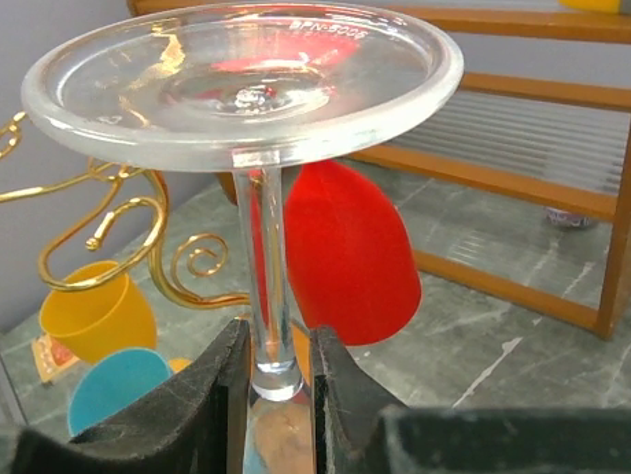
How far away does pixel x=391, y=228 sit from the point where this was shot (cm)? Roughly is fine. Approx. 31 cm
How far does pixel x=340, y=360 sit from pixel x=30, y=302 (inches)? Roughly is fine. Approx. 30 in
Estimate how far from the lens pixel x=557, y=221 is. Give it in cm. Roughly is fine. Approx. 58 cm
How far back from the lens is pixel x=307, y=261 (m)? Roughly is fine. Approx. 0.31 m
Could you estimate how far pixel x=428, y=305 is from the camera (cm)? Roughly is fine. Approx. 56 cm
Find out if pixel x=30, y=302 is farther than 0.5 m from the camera Yep
